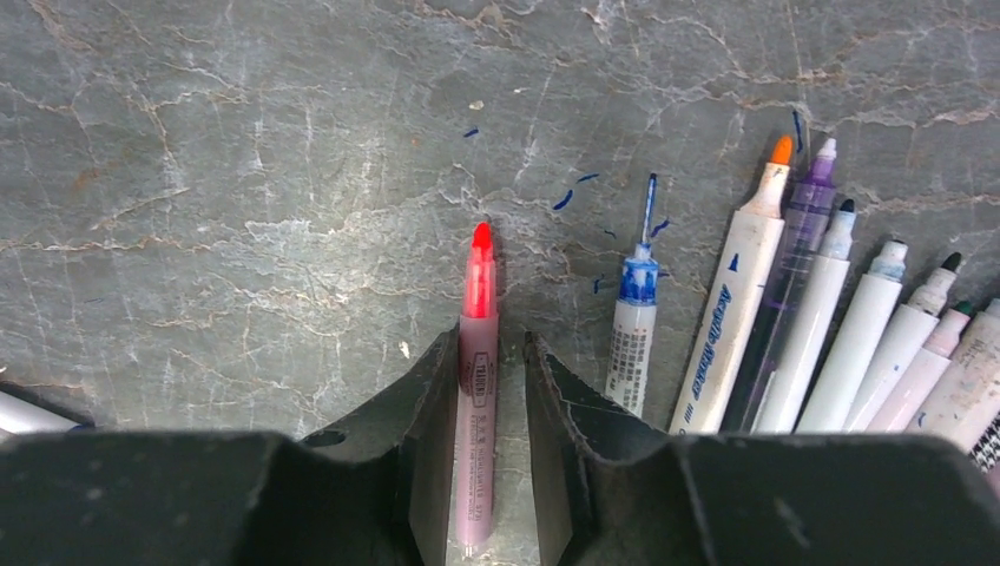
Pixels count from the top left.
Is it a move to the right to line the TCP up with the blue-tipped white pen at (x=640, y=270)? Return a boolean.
True
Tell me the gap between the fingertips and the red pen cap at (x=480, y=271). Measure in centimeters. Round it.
About 2 cm straight-line.
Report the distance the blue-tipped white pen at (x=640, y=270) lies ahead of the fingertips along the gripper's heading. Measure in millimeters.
The blue-tipped white pen at (x=640, y=270): 8 mm.
